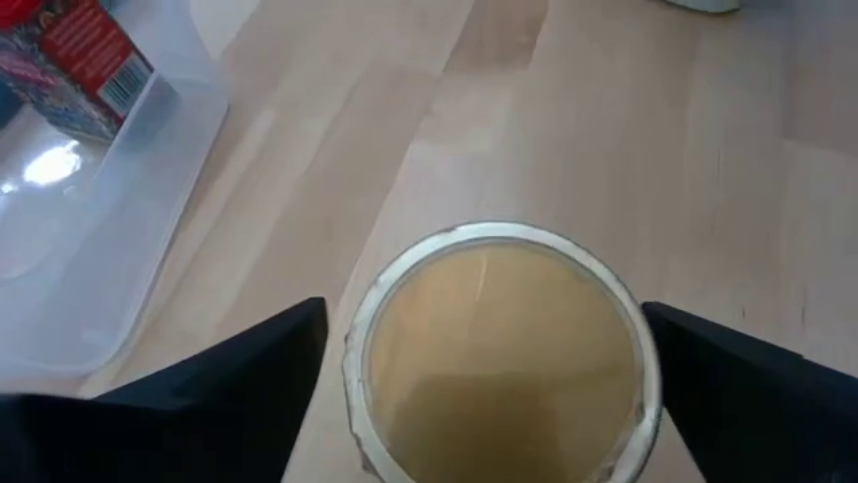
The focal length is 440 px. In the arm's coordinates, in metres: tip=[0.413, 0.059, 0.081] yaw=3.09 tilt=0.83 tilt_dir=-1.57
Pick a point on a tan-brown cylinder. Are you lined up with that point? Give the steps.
Tan-brown cylinder: pixel (496, 356)
Going straight down, the gripper lands at: (473, 321)
Gap right in the image ≈ 0.004 m
Gap up in the image ≈ -0.013 m
Image right, in the arm's axes = (cos(yaw), sin(yaw)) = (cos(3.09), sin(3.09)) = (-0.999, 0.052)
Image up, in the arm's axes = (-sin(yaw), cos(yaw)) = (-0.052, -0.999)
Move = gap right · image right + gap up · image up = 0.004 · (-0.999, 0.052) + (-0.013) · (-0.052, -0.999) = (-0.003, 0.013) m
Goal = tip + move = (0.413, 0.059) + (-0.003, 0.013) = (0.410, 0.072) m
Distance to move = √((-0.003)² + 0.013²) = 0.013 m
Lined up (within 0.02 m)? 0.013 < 0.02, so yes
